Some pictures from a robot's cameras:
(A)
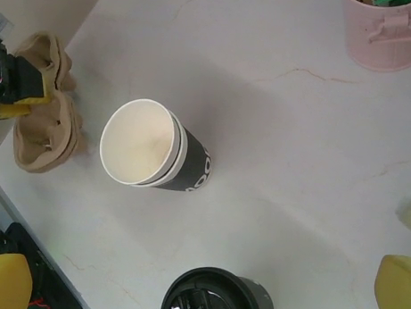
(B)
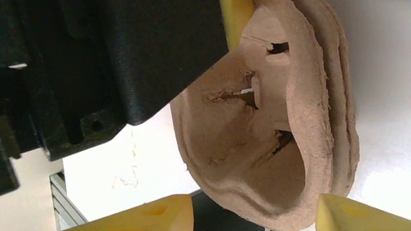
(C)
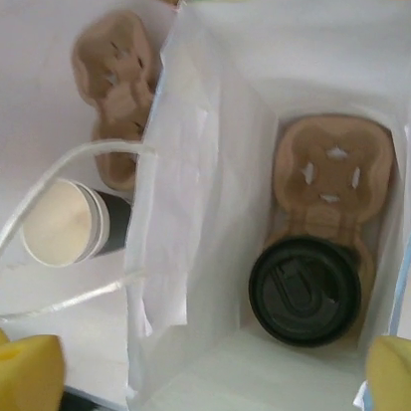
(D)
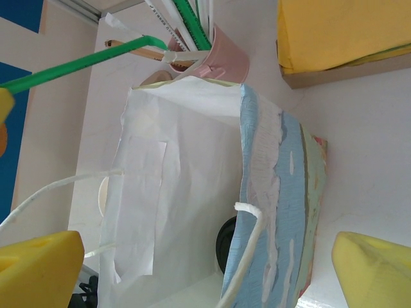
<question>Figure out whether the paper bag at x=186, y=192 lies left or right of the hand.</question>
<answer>Left, I think.</answer>
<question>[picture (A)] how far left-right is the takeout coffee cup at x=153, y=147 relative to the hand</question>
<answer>Approximately 0.059 meters to the left.</answer>
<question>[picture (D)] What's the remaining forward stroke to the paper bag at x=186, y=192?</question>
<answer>About 0.173 meters.</answer>
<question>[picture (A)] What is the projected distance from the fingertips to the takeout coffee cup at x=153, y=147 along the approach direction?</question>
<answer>Around 0.315 meters forward.</answer>
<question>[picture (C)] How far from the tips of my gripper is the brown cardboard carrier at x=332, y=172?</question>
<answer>Estimated at 0.345 meters.</answer>
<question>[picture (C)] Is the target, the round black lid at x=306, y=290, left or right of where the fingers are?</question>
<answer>Right, I think.</answer>
